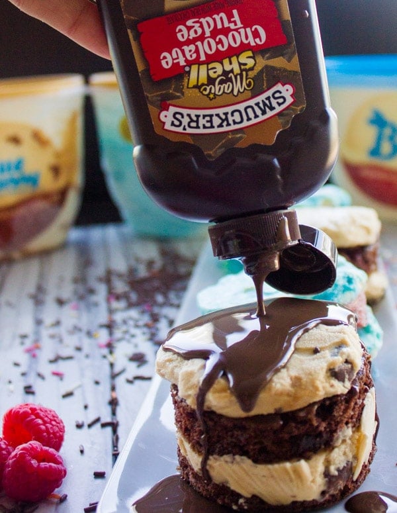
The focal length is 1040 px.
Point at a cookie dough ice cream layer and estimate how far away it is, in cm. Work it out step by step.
Pixel: (285, 383)
Endpoints: (160, 375), (360, 361)
Apparent span = √((360 - 160)² + (375 - 361)²) = 200 px
True span ≈ 6.7 cm
Depth = focal length × true span / apparent span = 1040 × 6.7 / 200 = 34.8 cm
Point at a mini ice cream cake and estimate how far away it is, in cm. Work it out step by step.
Pixel: (336, 293)
Endpoints: (200, 290), (372, 309)
Apparent span = √((372 - 200)² + (309 - 290)²) = 173 px
True span ≈ 7.4 cm
Depth = focal length × true span / apparent span = 1040 × 7.4 / 173 = 44.5 cm
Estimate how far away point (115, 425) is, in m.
0.425
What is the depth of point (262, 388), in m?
0.341
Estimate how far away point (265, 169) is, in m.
0.350
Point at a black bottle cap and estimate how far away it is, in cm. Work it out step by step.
Pixel: (281, 248)
Endpoints: (210, 227), (335, 271)
Apparent span = √((335 - 210)² + (271 - 227)²) = 133 px
True span ≈ 4.7 cm
Depth = focal length × true span / apparent span = 1040 × 4.7 / 133 = 36.8 cm
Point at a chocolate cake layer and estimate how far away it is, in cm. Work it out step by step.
Pixel: (276, 425)
Endpoints: (187, 439), (362, 412)
Apparent span = √((362 - 187)² + (439 - 412)²) = 177 px
True span ≈ 5.9 cm
Depth = focal length × true span / apparent span = 1040 × 5.9 / 177 = 34.7 cm
